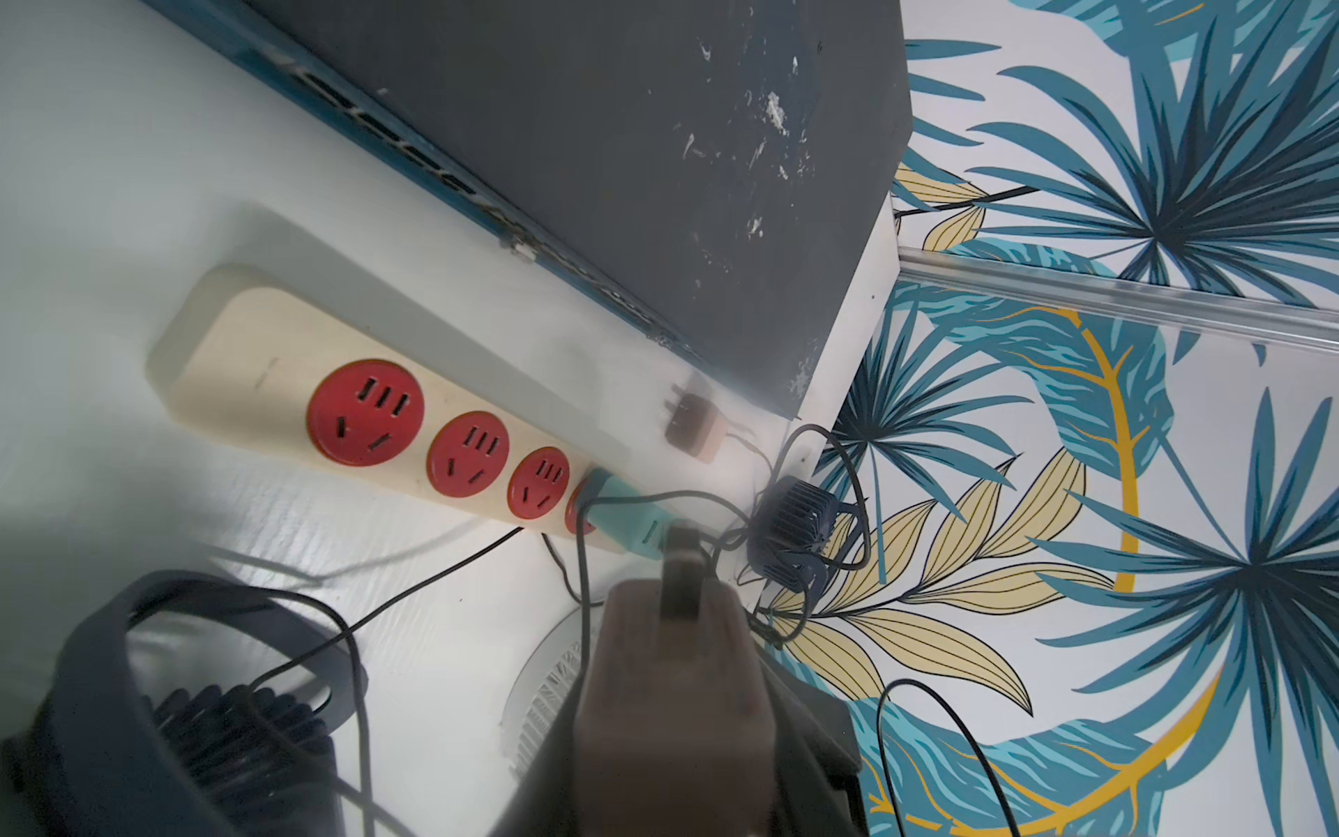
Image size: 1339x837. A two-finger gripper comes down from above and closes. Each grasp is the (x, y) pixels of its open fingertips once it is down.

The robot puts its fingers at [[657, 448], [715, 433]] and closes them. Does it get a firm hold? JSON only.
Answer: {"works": true}

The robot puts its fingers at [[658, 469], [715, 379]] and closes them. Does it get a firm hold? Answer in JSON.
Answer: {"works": false, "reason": "blocked"}

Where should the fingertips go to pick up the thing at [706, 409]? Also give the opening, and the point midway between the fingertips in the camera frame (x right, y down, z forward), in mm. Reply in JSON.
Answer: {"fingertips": [[679, 465], [708, 392]], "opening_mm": 61, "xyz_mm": [21, 9, 384]}

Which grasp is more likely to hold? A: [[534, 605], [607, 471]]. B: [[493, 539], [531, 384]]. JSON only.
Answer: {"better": "B", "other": "off_balance"}

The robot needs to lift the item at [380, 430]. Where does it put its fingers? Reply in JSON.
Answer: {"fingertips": [[454, 521], [527, 394]]}

